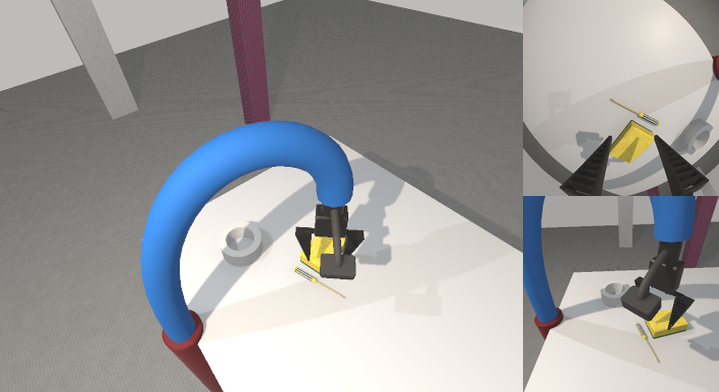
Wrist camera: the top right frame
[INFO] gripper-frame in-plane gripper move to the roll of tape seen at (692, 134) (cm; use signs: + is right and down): 17.1, 4.1
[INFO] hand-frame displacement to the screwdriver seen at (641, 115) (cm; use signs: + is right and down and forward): 2.4, -1.0, 7.7
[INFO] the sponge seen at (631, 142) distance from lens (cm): 20.4
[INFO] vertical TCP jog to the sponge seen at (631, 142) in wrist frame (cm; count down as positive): 5.2
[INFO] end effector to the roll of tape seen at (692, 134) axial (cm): 4.7
